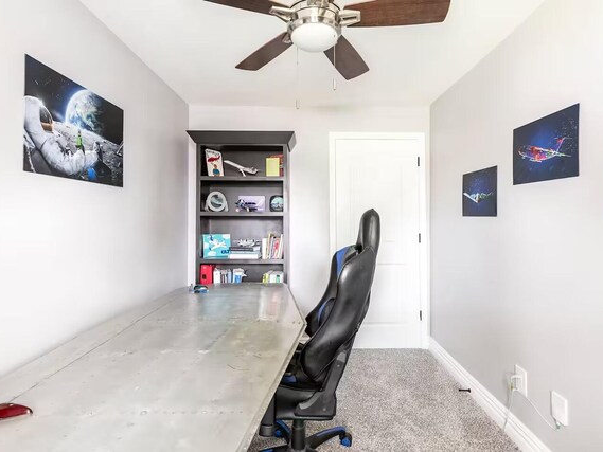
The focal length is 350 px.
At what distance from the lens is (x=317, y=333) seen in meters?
1.36

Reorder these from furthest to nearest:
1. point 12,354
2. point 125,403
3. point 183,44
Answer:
1. point 183,44
2. point 12,354
3. point 125,403

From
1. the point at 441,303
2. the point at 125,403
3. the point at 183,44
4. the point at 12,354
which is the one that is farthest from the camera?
the point at 441,303

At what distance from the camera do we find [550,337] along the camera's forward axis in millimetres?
1620

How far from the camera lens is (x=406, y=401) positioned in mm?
2287

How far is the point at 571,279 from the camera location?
1490mm

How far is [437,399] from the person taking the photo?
2.32 metres

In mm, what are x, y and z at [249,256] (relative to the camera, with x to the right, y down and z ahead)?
(-456, 272, 3080)

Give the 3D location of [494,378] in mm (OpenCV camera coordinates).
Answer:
(1191, 940, 2103)

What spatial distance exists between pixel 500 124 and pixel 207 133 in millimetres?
2181

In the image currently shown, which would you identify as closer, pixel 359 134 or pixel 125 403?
pixel 125 403

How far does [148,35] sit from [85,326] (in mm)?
1648

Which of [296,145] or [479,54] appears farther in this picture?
[296,145]

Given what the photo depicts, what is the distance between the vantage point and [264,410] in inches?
34.3

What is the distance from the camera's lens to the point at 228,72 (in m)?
2.55

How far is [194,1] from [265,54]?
1.40 ft

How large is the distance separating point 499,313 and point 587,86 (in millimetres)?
1278

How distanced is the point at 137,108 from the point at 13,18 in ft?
3.18

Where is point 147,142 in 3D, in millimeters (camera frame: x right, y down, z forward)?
(-1078, -589, 2466)

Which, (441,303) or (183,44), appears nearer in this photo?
(183,44)

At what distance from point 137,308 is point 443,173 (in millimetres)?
2532

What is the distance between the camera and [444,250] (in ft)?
9.57

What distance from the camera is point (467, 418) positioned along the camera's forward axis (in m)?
2.09
